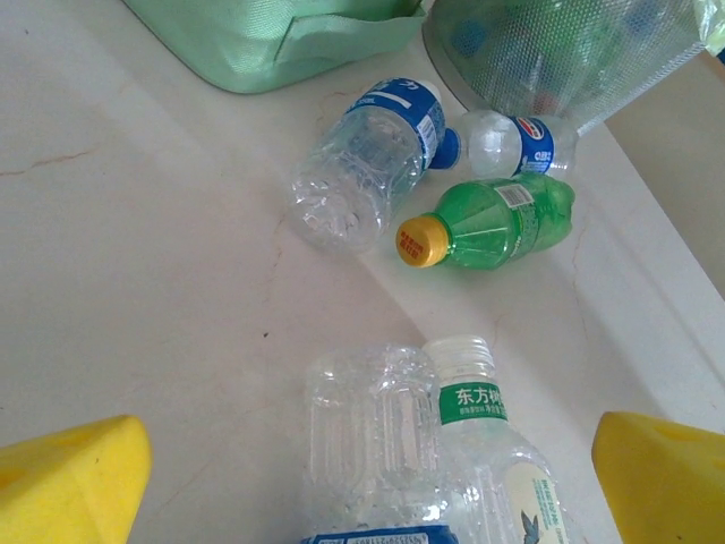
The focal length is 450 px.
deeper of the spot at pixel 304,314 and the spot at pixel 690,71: the spot at pixel 690,71
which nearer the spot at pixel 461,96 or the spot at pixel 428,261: the spot at pixel 428,261
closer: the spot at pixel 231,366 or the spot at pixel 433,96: the spot at pixel 231,366
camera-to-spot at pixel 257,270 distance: 0.24 meters
